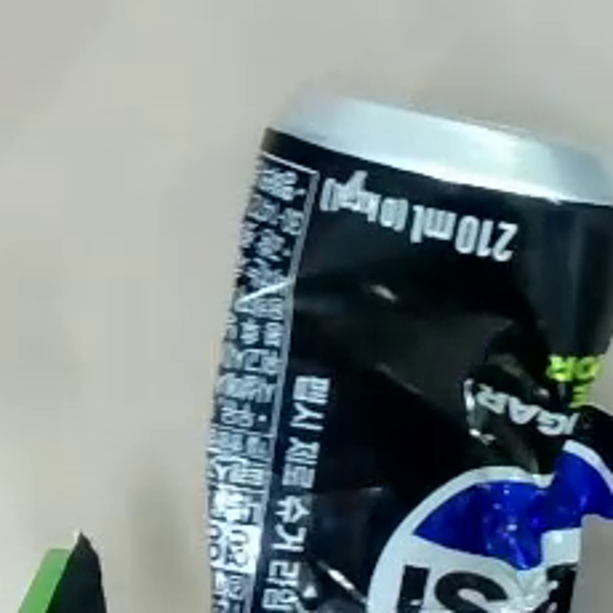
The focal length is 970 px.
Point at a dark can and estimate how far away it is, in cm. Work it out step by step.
Position in the image: (414, 459)
Edge pixels: (210, 479), (578, 536)
Apparent size = sqrt((578 - 210)^2 + (536 - 479)^2) = 372 px
True size ≈ 4.4 cm
Depth = focal length * true size / apparent size = 970 * 4.4 / 372 = 11.5 cm
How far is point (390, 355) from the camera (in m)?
0.105
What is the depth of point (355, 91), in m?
0.148
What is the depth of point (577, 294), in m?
0.103
